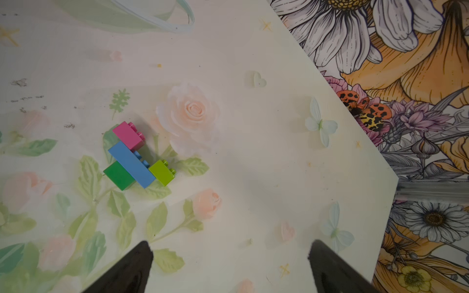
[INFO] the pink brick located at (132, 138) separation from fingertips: 197 millimeters
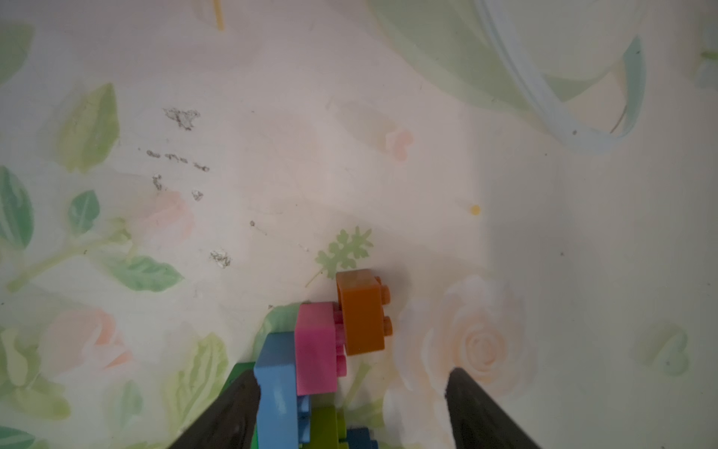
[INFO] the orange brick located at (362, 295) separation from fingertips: 36 millimeters
